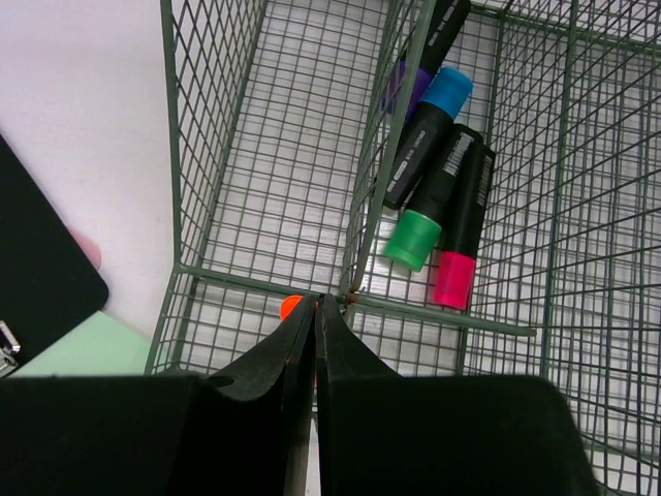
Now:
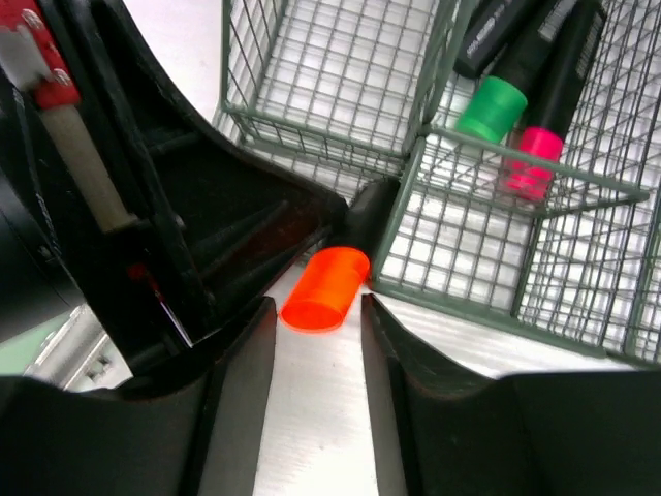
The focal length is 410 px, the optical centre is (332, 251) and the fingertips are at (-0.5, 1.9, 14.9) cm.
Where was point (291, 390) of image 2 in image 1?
out of view
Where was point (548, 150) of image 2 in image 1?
[463, 270]
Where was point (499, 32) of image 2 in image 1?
[412, 170]
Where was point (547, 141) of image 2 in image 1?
[461, 262]
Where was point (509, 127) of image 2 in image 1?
[430, 249]
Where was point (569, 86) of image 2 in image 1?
[473, 214]
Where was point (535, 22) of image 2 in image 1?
[440, 160]
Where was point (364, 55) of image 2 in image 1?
[300, 195]
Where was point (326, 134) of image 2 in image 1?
[273, 289]
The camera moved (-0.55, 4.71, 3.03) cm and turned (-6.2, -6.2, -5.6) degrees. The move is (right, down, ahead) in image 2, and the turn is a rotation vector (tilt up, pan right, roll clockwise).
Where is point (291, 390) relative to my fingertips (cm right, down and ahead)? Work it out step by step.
In image 1: out of view, so can't triangulate
Depth by eye ≈ 22.8 cm
Right of the camera = (x - centre x) × depth / focal length = (291 - 332) × 22.8 / 410 = -2.3 cm
Down from the camera = (y - centre y) × depth / focal length = (390 - 251) × 22.8 / 410 = 7.7 cm
From the fingertips = (right, down, depth) - fingertips = (-2.3, 7.7, 22.8) - (-0.5, 1.9, 14.9) = (-1.8, 5.8, 7.9) cm
Between the fingers? no
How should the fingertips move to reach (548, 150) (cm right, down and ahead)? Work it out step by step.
In image 1: (463, 270)
Lens distortion: small
Without the rotation = (463, 270) rotated by (6.2, 6.2, 5.6) degrees = (513, 241)
Disparity in y = 241 - 150 = 91 px
Pixels from centre = 241 - 251 = -10 px
Depth = (focal length × move down - pixels from centre × move ahead) / disparity = (410 × 4.71 - (-10) × 3.03) / 91 = (1931.1 - (-30.3)) / 91 = 1961.4 / 91 = 21.6 cm
Right of the camera ≈ 11.6 cm
Down from the camera ≈ -5.3 cm
From the fingertips = (right, down, depth) - fingertips = (11.6, -5.3, 21.6) - (-0.5, 1.9, 14.9) = (12.1, -7.2, 6.7) cm
Between the fingers? no
